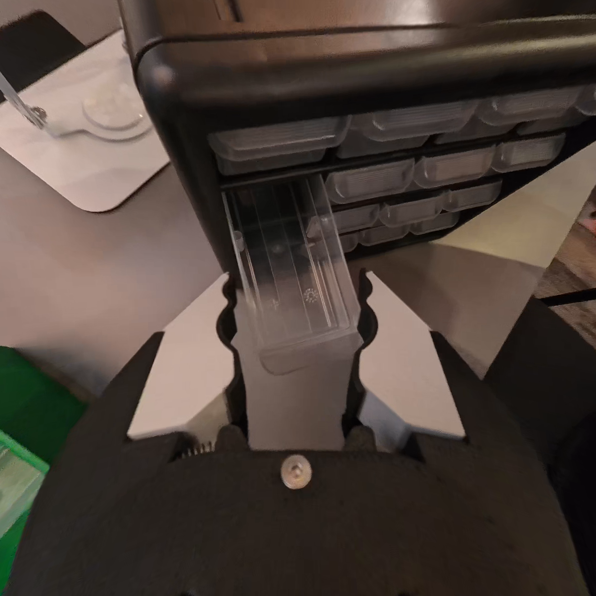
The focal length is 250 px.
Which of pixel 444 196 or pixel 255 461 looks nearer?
pixel 255 461

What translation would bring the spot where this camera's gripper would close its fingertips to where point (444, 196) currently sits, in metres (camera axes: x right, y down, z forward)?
(0.121, -0.068, 0.055)

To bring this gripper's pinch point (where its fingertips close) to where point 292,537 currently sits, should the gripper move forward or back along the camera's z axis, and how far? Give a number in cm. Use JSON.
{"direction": "back", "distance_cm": 11.1}

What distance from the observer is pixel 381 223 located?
23.1cm

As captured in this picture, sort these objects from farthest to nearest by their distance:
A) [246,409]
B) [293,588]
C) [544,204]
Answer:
[544,204] > [246,409] > [293,588]

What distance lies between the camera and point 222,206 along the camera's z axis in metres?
0.126

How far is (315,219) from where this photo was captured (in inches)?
5.89

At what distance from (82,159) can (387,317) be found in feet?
1.180

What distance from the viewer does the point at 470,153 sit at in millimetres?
157

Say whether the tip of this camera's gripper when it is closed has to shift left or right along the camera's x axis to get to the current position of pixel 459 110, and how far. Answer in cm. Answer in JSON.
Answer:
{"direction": "right", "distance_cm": 6.8}

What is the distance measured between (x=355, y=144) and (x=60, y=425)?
26.0 centimetres

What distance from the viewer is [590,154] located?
394 millimetres

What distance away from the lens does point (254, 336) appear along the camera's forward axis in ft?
0.507

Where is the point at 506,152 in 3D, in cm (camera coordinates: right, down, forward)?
(13.6, -9.5, 16.4)

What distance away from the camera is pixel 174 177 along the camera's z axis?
0.288 meters

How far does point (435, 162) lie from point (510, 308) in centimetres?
26.2

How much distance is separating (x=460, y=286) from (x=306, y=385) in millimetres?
226

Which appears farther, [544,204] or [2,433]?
[544,204]

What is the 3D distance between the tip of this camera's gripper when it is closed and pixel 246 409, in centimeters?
16.6

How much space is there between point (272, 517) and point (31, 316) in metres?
0.316

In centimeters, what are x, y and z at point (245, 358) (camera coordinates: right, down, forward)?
(-5.4, 6.2, 25.7)

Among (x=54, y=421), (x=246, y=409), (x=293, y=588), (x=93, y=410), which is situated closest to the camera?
(x=293, y=588)

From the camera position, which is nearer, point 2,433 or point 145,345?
point 145,345

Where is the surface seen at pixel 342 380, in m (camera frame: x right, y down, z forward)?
(0.048, 0.088, 0.267)

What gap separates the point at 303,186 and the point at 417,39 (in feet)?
0.262

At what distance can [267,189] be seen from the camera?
0.151 metres

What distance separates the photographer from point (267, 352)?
5.59 inches
